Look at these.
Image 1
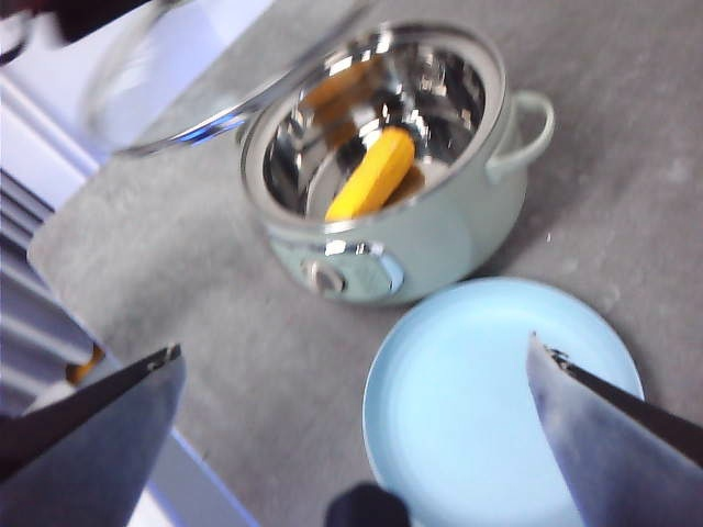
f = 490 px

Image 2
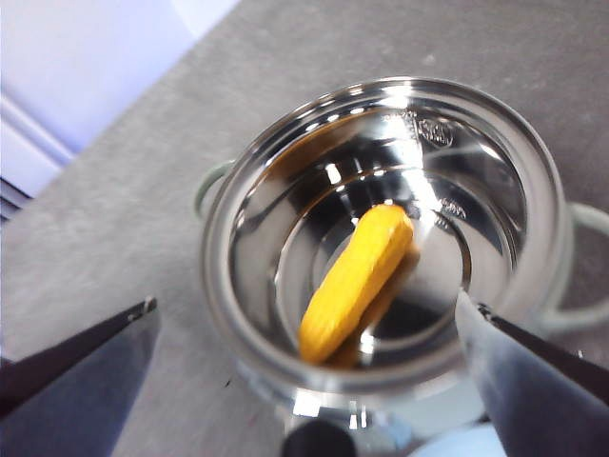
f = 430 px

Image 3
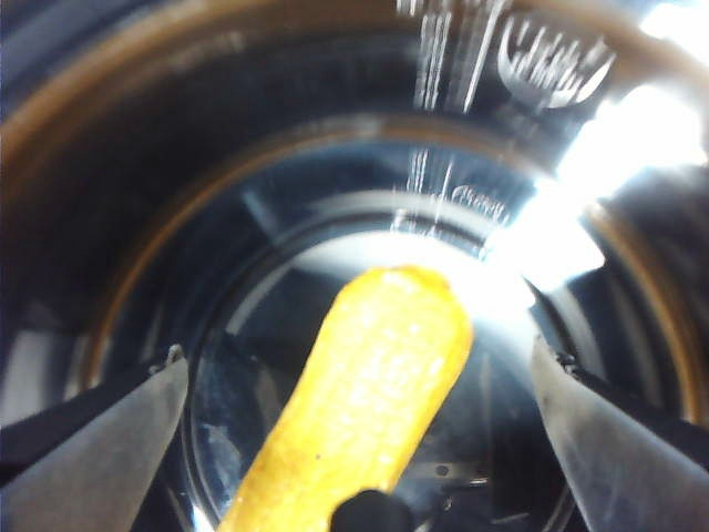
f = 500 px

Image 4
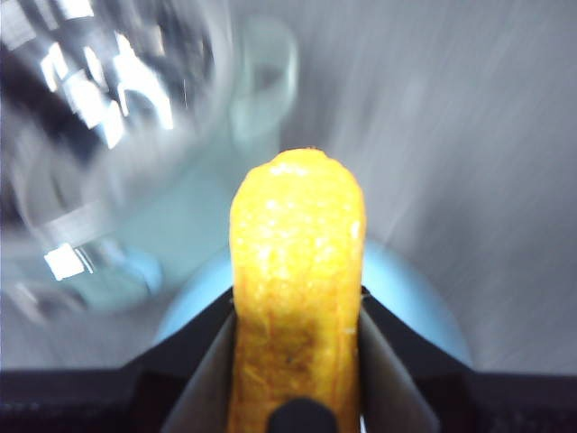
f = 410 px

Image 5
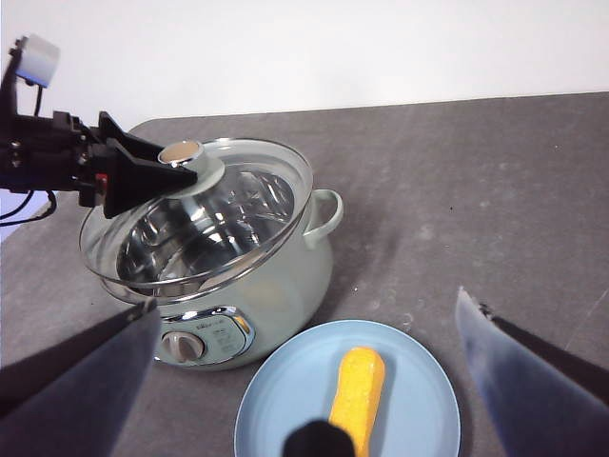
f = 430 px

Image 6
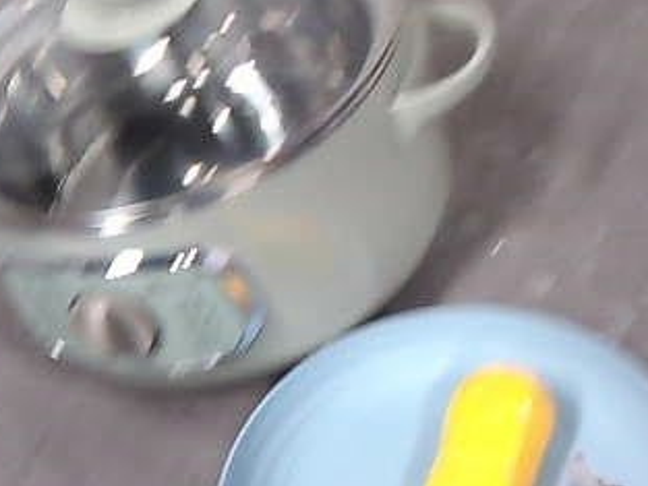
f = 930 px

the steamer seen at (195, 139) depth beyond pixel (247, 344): 13.2 cm
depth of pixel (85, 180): 51.2 cm
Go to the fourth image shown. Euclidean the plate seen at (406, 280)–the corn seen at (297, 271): 20.2 cm
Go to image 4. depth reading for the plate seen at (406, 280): 28.1 cm
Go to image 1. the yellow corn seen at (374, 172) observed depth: 45.4 cm
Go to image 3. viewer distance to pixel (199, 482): 17.6 cm
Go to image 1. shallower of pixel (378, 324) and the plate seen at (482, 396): the plate seen at (482, 396)
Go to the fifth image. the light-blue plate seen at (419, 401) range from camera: 39.3 cm
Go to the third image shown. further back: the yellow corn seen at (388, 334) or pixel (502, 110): pixel (502, 110)
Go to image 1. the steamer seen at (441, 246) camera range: 38.5 cm
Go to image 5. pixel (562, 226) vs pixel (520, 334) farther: pixel (562, 226)
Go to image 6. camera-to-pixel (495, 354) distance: 43.5 cm
